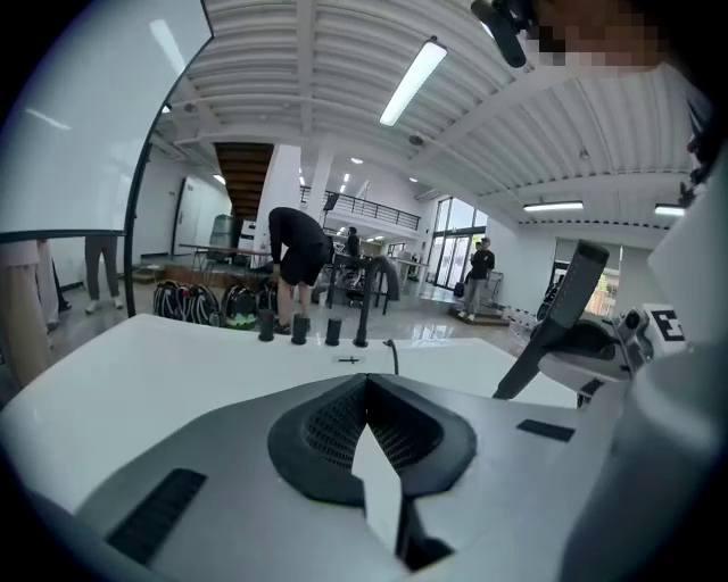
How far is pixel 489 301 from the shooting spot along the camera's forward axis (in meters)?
4.74

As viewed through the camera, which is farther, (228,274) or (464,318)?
(464,318)

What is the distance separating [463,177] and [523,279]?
128.97 inches

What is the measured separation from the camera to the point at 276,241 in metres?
1.47

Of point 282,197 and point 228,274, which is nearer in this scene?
point 228,274

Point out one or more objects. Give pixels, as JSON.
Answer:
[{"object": "fittings", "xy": [360, 324]}]

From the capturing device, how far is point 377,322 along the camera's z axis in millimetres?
2568

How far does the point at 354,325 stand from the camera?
7.353 ft

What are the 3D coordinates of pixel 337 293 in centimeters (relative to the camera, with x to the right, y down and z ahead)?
(-52.6, 1.1, 305.7)

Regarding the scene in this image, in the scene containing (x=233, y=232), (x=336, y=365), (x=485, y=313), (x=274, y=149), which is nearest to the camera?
(x=336, y=365)

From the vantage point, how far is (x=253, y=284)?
2.59 meters

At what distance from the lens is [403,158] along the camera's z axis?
2.69 meters

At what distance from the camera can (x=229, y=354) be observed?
14.59 inches

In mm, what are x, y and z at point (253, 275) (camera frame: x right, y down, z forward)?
(-1920, -300, 2581)

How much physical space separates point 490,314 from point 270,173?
232.38 inches

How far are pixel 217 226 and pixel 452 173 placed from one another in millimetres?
5118

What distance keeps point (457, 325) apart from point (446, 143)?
316.8 centimetres

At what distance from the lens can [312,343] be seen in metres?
0.52
